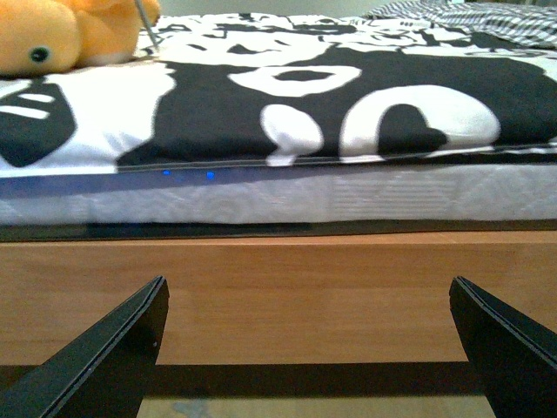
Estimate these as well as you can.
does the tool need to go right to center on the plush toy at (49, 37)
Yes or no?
No
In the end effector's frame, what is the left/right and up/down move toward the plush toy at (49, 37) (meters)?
Left 0.202 meters, up 0.053 meters.
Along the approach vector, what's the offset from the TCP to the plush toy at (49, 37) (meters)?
Approximately 0.247 meters.
